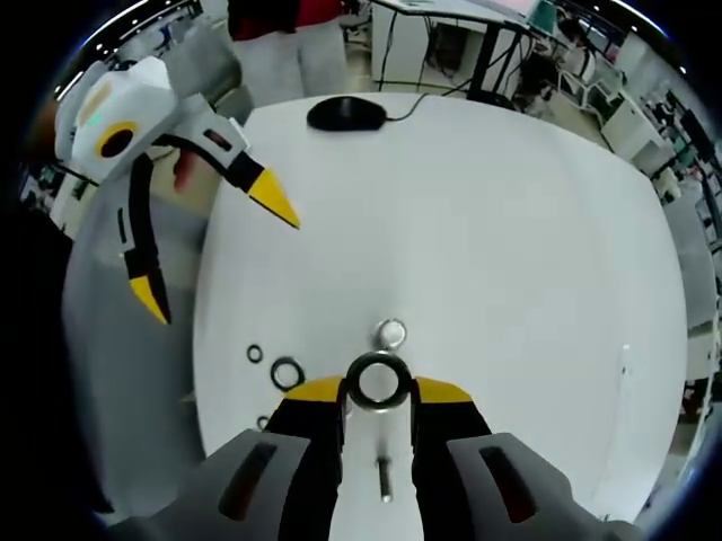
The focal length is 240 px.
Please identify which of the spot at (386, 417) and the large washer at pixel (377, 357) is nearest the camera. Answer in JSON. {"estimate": "large washer at pixel (377, 357)"}
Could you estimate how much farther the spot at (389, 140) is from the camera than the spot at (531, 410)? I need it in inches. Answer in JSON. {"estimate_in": 3.8}
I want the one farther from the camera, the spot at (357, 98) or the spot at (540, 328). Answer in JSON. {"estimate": "spot at (357, 98)"}
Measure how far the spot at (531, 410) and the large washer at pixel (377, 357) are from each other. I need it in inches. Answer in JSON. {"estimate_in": 8.2}
